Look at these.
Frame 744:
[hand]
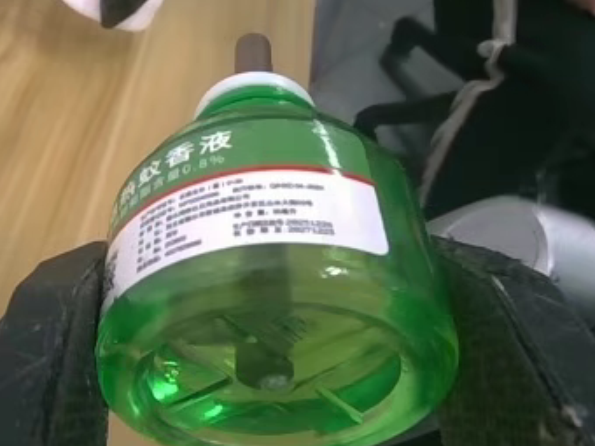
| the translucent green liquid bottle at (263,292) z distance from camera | 0.071 meters |
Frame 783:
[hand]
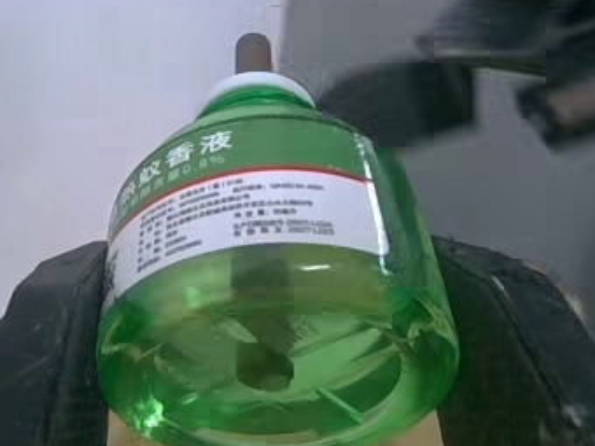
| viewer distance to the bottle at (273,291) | 0.069 meters |
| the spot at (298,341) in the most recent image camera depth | 0.076 meters |
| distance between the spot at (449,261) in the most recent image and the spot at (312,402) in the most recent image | 0.024 meters |
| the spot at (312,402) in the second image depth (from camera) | 0.086 meters |
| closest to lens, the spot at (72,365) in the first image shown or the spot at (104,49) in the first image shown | the spot at (72,365) in the first image shown |
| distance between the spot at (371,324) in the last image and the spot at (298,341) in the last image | 0.008 meters |
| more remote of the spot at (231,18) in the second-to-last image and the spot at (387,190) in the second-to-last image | the spot at (231,18) in the second-to-last image |
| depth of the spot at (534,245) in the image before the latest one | 0.369 meters |
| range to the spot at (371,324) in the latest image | 0.075 meters |
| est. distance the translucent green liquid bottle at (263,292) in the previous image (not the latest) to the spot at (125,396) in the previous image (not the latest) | 0.024 meters |
